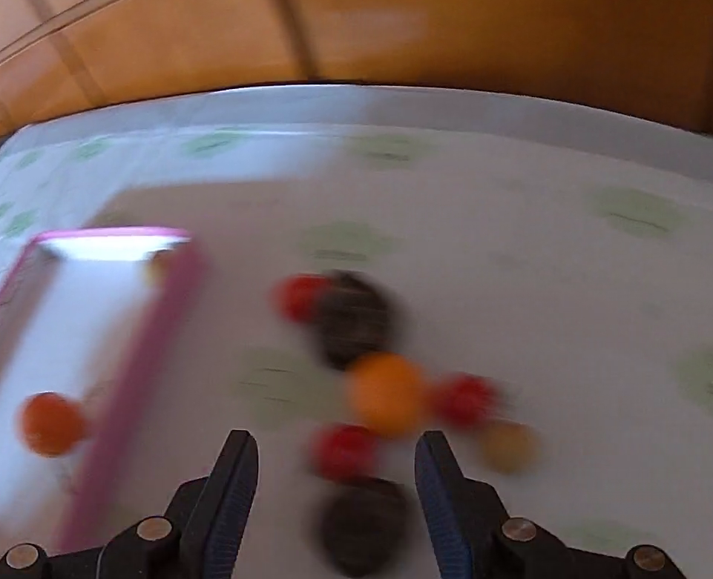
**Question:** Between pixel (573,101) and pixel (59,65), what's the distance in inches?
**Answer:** 26.8

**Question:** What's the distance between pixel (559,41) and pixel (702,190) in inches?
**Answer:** 6.3

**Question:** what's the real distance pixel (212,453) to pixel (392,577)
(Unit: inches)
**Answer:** 4.4

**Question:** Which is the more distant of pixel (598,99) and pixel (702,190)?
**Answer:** pixel (598,99)

